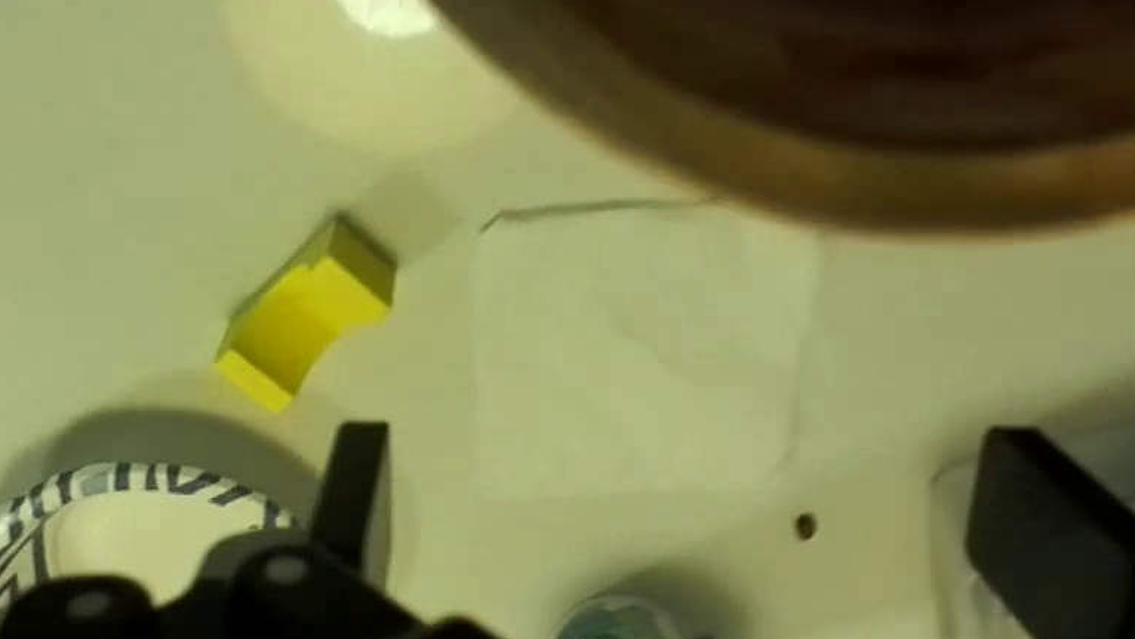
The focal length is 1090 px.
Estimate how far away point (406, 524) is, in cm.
45.2
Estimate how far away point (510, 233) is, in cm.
38.2
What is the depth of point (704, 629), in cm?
48.8
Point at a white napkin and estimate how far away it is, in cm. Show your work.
Position in the image: (637, 352)
Endpoints: (472, 358), (801, 349)
Span in the image = √((801 − 472)² + (358 − 349)²) = 329 px
Actual span ≈ 12.4 cm
Depth = focal length × actual span / span in the image = 1090 × 12.4 / 329 = 41.1 cm
